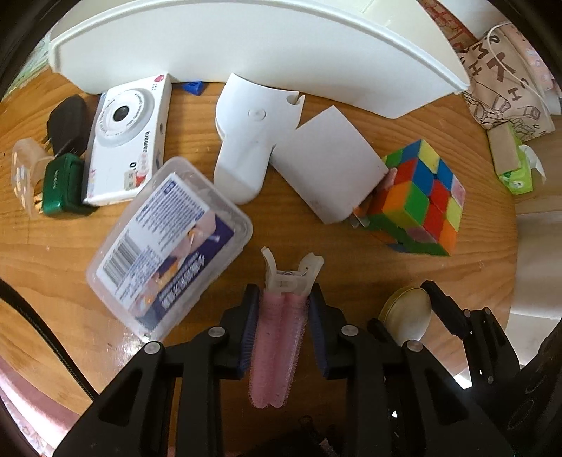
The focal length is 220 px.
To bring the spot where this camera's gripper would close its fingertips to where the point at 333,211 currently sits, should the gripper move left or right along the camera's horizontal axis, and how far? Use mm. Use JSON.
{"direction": "right", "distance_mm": 30}

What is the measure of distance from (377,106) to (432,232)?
111 mm

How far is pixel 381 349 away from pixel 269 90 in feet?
0.515

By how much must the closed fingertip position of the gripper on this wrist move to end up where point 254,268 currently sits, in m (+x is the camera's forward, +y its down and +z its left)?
(0.006, -0.014, 0.017)

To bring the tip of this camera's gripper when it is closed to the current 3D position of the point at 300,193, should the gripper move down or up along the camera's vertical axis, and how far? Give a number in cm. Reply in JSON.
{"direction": "up", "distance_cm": 6.0}

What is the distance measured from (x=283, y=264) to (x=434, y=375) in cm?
10.9

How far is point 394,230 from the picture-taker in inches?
4.76

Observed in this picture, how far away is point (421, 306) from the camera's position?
0.132 meters

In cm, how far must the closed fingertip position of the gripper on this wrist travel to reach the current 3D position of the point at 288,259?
2.2

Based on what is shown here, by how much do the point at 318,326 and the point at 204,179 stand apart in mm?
87

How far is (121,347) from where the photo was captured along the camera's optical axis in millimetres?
112

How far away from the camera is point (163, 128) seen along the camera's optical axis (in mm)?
116

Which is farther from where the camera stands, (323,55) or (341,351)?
(323,55)

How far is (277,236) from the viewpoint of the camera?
14.0cm

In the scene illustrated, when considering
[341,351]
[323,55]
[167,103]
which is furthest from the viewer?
[167,103]

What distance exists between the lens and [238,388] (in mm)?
131

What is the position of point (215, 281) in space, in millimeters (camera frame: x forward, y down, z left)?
(131, 29, 42)

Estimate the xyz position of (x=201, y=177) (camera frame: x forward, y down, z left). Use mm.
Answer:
(100, -29, 40)

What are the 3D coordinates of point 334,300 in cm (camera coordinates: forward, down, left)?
(14.8, 4.7, -3.8)

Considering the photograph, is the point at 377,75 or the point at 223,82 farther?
the point at 223,82

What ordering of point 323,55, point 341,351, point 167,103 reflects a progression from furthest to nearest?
point 167,103 > point 323,55 > point 341,351

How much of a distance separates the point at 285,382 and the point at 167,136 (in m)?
0.177

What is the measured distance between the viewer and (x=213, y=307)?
130 millimetres

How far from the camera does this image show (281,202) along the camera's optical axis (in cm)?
14.1

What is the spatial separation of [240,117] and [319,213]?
0.256 ft

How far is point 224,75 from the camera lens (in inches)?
4.68

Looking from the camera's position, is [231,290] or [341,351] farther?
[231,290]
